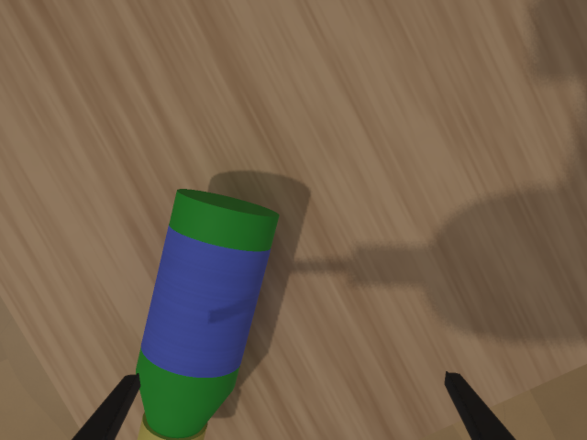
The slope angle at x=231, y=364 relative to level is 61 deg.
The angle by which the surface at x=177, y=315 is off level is 15 deg.
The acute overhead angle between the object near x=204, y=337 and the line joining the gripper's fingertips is 75 deg.
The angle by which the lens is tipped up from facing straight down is 7 deg.
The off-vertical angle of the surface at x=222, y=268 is 72 deg.
